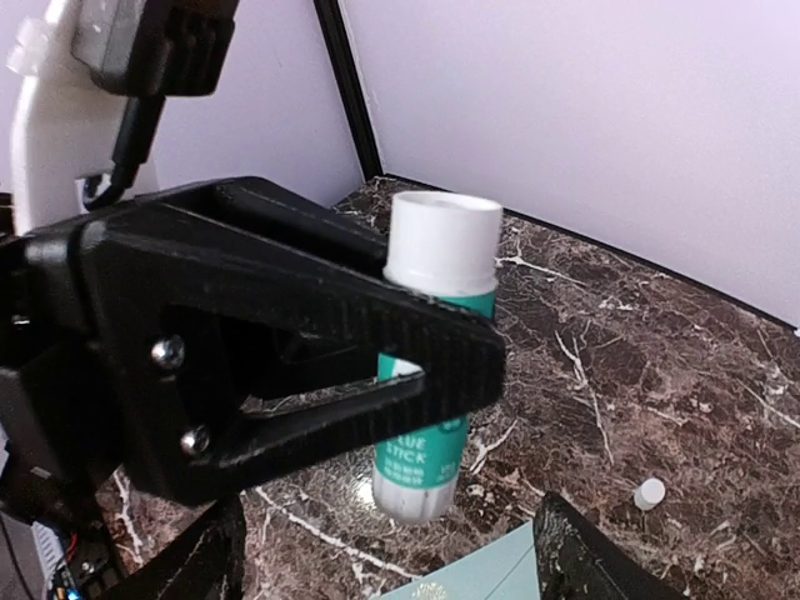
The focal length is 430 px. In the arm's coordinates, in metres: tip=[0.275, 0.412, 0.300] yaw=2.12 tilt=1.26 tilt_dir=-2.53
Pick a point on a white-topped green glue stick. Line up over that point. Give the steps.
White-topped green glue stick: pixel (443, 234)
Spot straight below the gripper: (393, 524)
Gap right in the picture ≈ 0.020 m
Gap up in the picture ≈ 0.031 m
Picture right, in the arm's axes = (cos(yaw), sin(yaw)) = (cos(2.12), sin(2.12)) = (-0.522, 0.853)
Picture up, in the arm's axes = (-sin(yaw), cos(yaw)) = (-0.853, -0.522)
Move = gap right * picture right + gap up * picture up = 0.020 * (-0.522, 0.853) + 0.031 * (-0.853, -0.522) = (-0.037, 0.001) m
New position = tip + move = (0.275, 0.412) + (-0.037, 0.001) = (0.238, 0.413) m
Length of the move = sqrt((-0.037)^2 + 0.001^2) = 0.037 m
Lined up already (within 0.02 m)? 0.037 >= 0.02, so no
